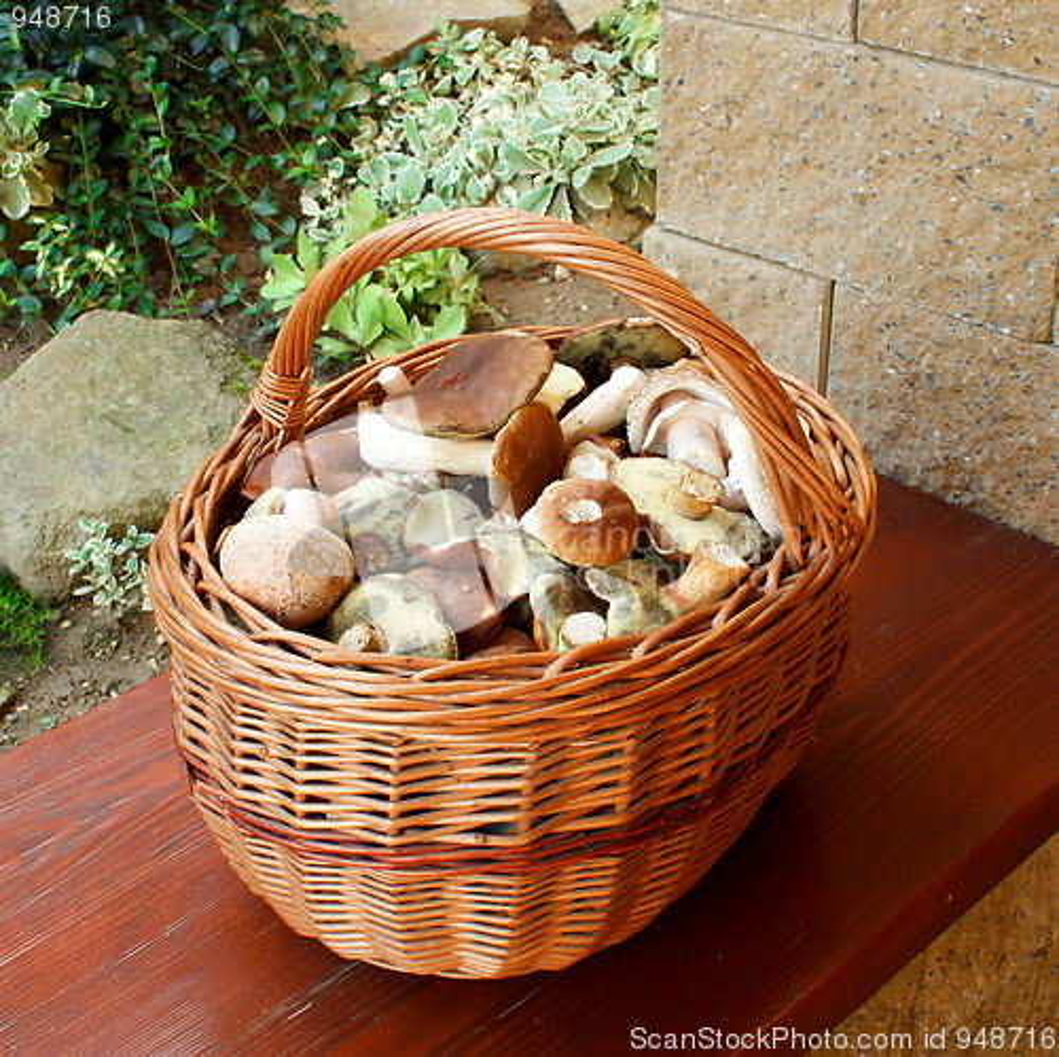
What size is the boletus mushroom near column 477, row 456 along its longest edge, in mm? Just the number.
125
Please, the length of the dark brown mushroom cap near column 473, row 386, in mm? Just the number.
108
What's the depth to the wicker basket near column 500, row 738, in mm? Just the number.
872
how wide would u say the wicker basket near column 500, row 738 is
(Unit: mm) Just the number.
417
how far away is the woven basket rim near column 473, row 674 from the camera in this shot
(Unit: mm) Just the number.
906
